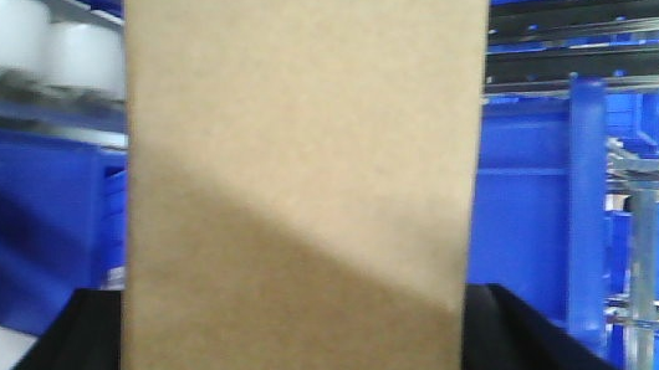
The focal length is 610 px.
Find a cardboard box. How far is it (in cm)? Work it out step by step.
Location: (305, 195)
Edge pixels: (129, 180), (472, 182)
Size in pixels = sqrt((472 - 129)**2 + (182 - 180)**2) = 343 px
True size ~ 4.6 cm
Depth = focal length * true size / size in pixels = 610 * 4.6 / 343 = 8.2 cm
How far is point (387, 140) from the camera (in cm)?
8.0
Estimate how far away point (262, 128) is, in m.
0.08
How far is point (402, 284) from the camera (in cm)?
8.4
